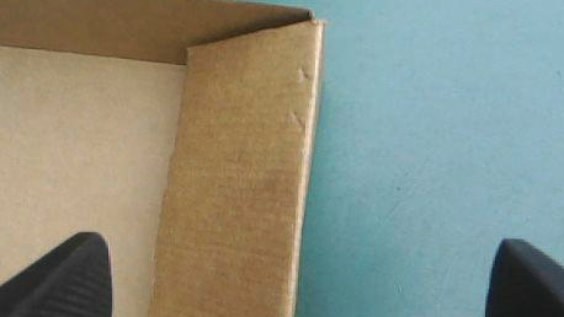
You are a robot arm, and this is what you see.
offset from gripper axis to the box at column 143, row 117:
left by 9.3 centimetres; down by 5.5 centimetres
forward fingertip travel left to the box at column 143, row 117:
23.8 centimetres
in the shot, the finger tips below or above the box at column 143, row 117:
below
